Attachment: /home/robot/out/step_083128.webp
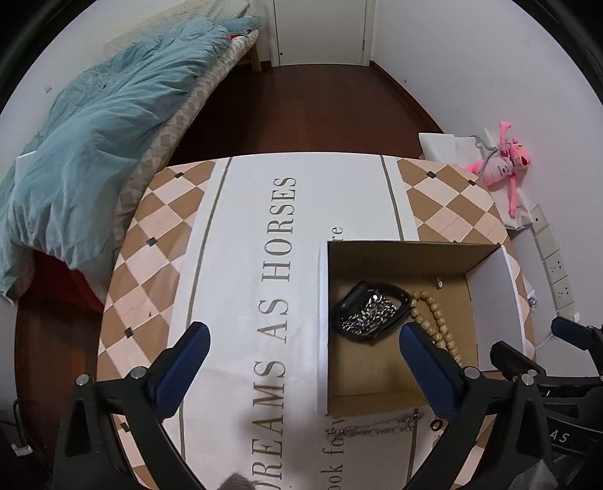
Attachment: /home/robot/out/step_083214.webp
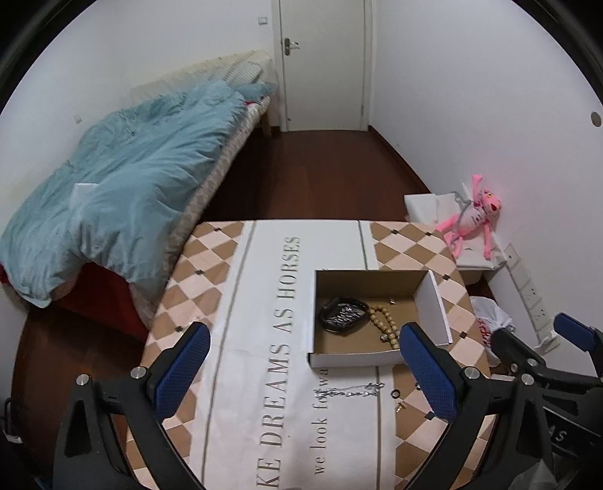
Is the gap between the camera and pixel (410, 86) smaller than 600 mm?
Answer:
no
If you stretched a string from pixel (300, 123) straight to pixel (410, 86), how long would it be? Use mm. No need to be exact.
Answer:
1291
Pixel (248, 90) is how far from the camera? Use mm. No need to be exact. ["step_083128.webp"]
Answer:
1368
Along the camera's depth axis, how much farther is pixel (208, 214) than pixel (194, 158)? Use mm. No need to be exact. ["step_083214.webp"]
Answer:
694
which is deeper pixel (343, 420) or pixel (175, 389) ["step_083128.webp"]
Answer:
pixel (343, 420)
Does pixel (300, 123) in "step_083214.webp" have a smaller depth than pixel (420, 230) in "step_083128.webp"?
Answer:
no
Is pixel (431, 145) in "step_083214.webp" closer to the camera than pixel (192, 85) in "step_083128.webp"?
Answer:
no
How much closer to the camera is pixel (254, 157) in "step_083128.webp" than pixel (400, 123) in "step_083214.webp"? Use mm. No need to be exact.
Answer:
1121
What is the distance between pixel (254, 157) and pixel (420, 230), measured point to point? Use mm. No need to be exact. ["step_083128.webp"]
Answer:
249
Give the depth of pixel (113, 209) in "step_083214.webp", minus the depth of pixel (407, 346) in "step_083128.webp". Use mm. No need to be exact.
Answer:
246
